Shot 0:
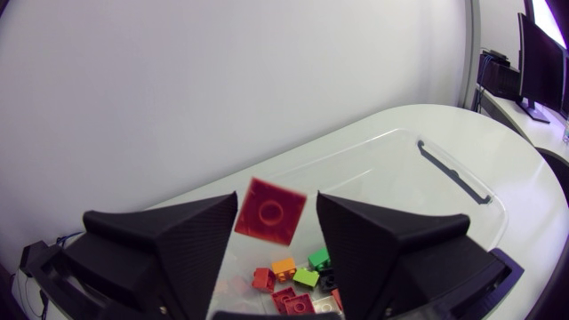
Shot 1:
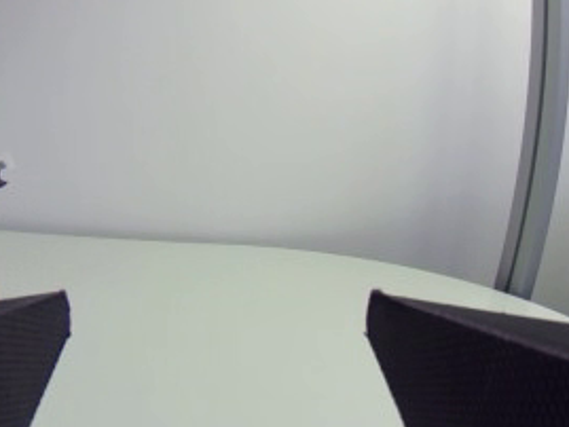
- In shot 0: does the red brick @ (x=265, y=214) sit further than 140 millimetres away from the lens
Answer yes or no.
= no
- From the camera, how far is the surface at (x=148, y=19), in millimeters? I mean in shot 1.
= 705
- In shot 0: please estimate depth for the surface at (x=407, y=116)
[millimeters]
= 574
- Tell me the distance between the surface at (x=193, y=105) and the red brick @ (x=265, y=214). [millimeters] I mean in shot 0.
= 350
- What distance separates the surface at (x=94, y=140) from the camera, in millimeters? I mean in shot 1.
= 735
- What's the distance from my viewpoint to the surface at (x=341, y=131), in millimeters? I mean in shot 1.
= 826
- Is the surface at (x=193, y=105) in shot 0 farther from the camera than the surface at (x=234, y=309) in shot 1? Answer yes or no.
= no
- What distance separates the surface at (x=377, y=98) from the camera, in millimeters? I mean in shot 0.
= 613
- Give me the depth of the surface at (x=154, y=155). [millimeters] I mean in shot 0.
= 390
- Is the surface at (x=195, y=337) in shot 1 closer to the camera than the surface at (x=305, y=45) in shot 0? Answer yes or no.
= no
